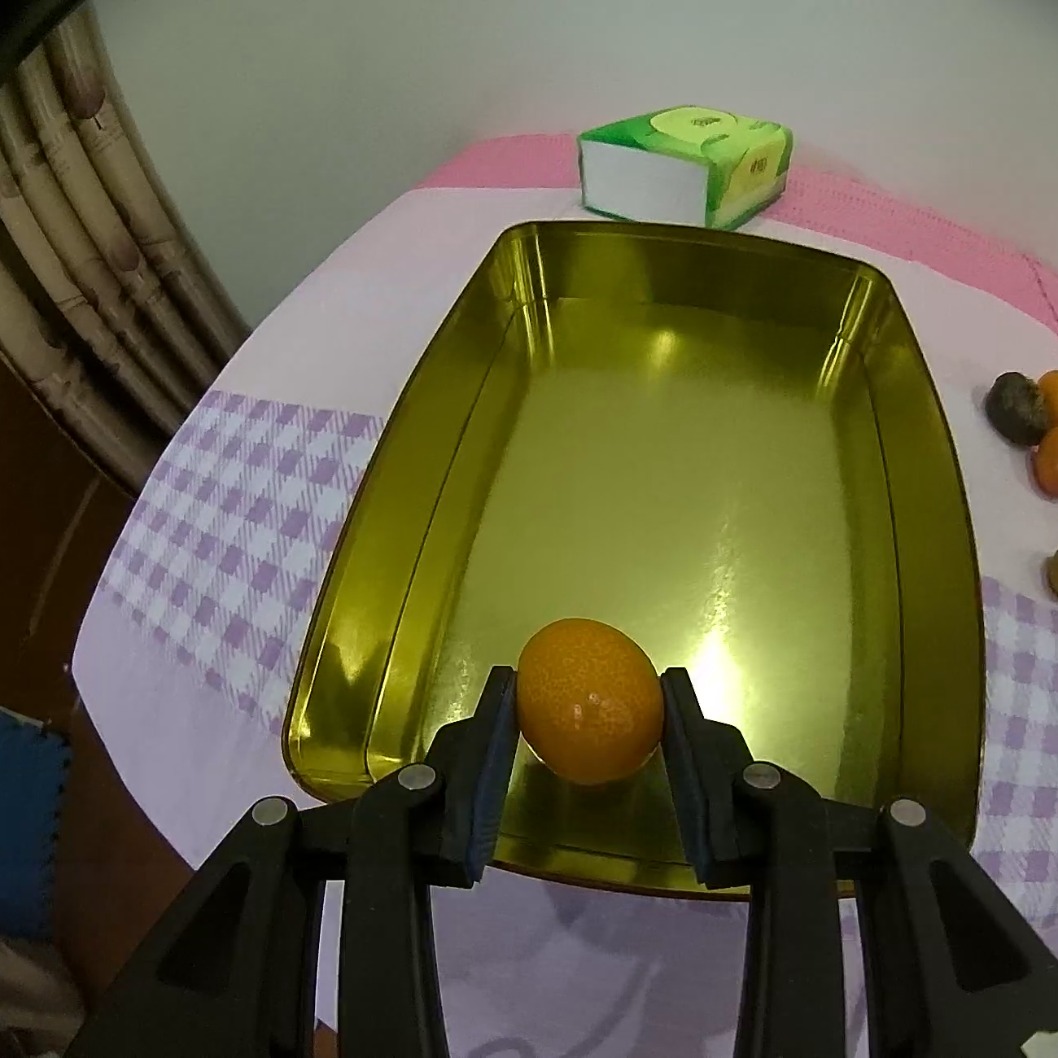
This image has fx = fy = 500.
(1) Does the orange at (590, 701) measure under 1.4 cm across?
Solution: no
(2) Which direction, right or left, would a robot push the green tissue pack to get it to the gold tin tray at (464, 424)?
Solution: left
(3) Looking from the gold tin tray at (464, 424) in the image, is the green tissue pack up or down?
Solution: up
